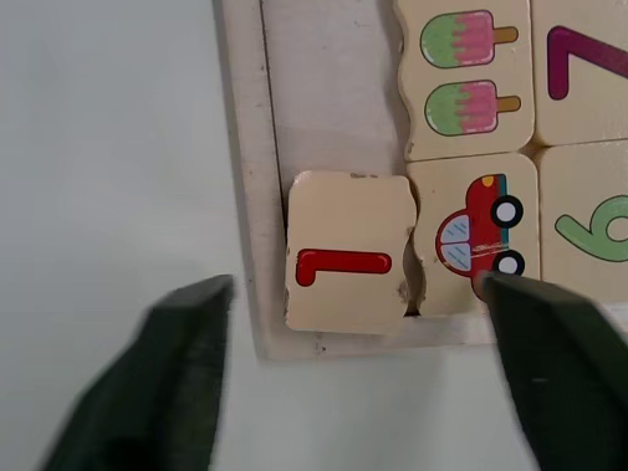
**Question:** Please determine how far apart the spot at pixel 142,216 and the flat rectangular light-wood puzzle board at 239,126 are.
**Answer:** 0.031 m

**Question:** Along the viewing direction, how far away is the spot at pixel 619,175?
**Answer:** 0.107 m

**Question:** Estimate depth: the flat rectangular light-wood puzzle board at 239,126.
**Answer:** 0.108 m

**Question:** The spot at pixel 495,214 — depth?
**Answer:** 0.108 m

